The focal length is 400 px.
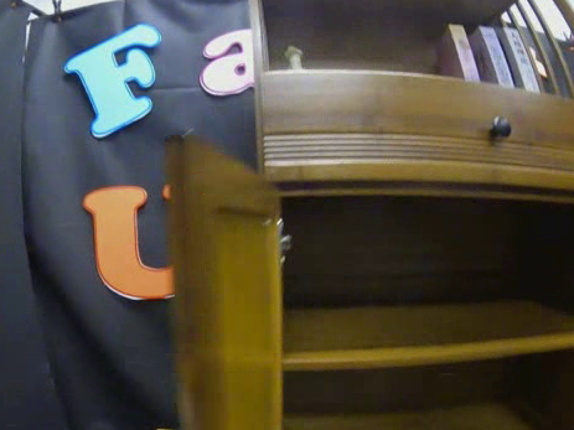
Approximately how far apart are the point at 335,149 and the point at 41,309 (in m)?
0.80

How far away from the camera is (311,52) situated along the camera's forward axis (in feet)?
2.57

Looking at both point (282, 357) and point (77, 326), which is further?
point (77, 326)

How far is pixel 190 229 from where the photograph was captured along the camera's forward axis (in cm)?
15.2

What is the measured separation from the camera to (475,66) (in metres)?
0.64

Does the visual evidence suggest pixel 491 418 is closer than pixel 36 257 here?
Yes

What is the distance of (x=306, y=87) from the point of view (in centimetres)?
42.6

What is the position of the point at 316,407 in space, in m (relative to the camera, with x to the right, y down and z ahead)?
(0.072, 0.446, 0.732)

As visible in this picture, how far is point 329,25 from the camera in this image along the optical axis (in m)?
0.79

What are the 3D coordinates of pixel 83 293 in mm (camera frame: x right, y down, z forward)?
(-465, 190, 806)

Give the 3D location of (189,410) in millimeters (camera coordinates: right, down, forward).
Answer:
(-40, 93, 145)

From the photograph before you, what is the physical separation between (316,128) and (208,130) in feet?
1.64

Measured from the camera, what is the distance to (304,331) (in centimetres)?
53.8

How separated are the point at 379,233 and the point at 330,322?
25.0 centimetres

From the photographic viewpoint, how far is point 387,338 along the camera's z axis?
1.596 feet

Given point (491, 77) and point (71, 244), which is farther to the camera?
point (71, 244)

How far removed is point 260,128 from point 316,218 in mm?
359

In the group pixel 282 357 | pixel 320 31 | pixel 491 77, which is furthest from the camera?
pixel 320 31

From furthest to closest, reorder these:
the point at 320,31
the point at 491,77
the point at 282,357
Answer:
the point at 320,31 → the point at 491,77 → the point at 282,357

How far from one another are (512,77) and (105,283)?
99.9cm

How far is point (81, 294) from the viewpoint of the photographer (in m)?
0.80

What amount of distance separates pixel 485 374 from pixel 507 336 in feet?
1.29

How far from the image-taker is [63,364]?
78.9cm
